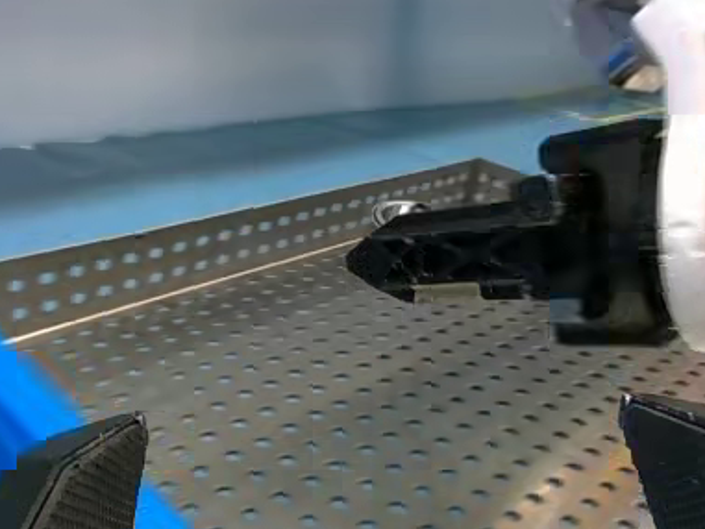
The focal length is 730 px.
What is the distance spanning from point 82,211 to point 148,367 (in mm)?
204

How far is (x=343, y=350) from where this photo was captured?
35.7 centimetres

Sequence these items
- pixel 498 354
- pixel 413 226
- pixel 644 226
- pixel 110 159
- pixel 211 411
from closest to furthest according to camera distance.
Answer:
pixel 644 226 → pixel 413 226 → pixel 211 411 → pixel 498 354 → pixel 110 159

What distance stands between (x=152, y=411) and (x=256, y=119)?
1.598ft

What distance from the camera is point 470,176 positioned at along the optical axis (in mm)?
581

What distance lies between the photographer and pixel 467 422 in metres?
0.312

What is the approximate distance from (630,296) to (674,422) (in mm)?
98

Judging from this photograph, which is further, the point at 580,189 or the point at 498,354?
the point at 498,354

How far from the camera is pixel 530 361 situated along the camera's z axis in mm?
365

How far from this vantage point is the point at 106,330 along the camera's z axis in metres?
0.350

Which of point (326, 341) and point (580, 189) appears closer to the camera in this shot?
point (580, 189)

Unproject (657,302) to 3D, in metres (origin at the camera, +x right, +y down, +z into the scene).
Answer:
(0.074, 0.010, 0.182)

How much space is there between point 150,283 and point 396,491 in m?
0.188

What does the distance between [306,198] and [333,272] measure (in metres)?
0.058

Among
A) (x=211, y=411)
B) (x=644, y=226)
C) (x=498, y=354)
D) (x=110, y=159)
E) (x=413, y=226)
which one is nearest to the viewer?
(x=644, y=226)

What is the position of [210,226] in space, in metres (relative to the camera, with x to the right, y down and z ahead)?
(-0.081, -0.021, 0.414)

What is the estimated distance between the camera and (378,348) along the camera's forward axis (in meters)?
0.362

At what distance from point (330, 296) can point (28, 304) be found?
0.514 ft

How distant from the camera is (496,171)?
58.8 centimetres

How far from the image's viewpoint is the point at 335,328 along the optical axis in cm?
37.5

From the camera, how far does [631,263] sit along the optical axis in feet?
0.597

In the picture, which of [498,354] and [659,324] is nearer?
[659,324]

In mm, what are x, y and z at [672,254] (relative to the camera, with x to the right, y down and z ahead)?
(74, -2, 173)
